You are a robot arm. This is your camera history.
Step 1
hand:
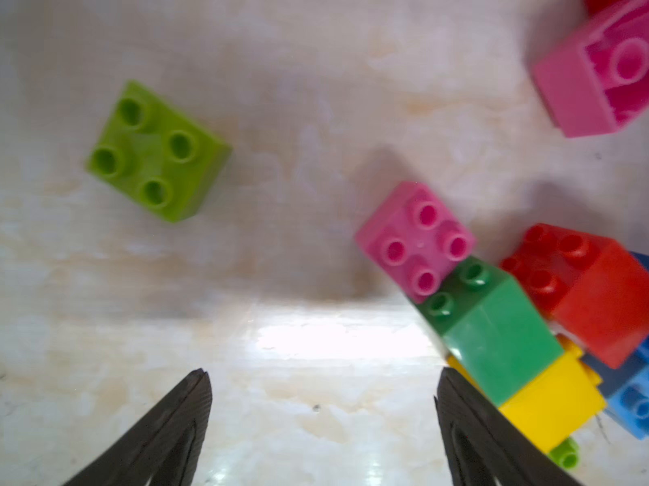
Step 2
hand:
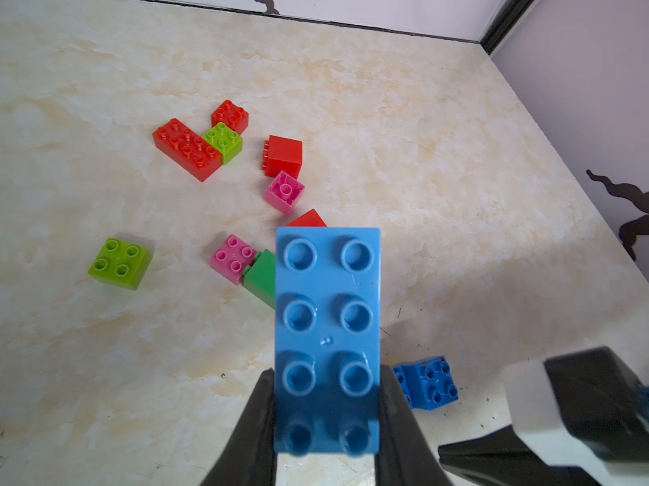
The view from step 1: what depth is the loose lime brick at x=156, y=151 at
Approximately 8.3 cm.

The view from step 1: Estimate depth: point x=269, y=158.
Approximately 10.7 cm.

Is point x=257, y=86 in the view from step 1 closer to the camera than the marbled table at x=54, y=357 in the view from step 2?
Yes.

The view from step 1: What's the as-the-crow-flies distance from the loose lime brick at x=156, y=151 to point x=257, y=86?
Approximately 4.3 cm.

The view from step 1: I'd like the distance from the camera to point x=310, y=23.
Approximately 9.7 cm.

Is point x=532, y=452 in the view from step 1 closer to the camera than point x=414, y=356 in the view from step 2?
Yes.

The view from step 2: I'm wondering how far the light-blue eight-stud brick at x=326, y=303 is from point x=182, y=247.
Approximately 22.6 cm.

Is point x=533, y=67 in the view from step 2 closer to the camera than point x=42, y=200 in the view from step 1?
No.

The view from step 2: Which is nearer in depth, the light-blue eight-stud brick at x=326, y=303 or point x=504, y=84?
The light-blue eight-stud brick at x=326, y=303.

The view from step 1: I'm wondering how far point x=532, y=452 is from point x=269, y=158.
Approximately 11.2 cm.

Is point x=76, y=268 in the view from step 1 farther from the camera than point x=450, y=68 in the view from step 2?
No.

